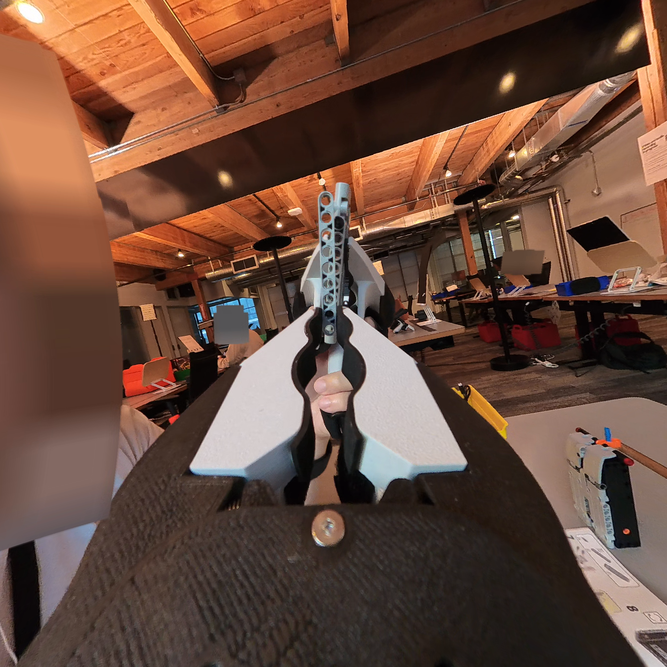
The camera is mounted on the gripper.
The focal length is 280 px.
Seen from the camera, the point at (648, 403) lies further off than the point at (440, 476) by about 52.4 cm.
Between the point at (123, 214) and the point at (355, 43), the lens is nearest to the point at (355, 43).
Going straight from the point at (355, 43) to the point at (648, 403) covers 336.6 cm.
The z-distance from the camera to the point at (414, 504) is 5.8 cm.
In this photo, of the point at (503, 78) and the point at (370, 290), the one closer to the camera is the point at (370, 290).
